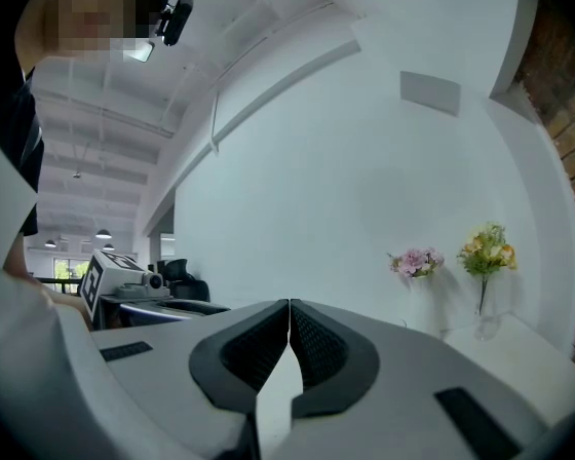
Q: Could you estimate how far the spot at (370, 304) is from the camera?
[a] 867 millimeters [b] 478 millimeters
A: b
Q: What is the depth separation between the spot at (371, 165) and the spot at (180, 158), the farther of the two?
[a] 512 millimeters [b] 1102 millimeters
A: b
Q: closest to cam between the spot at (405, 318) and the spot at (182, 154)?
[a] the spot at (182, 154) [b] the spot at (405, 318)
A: b
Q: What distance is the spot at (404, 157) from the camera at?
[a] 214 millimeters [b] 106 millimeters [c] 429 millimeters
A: c
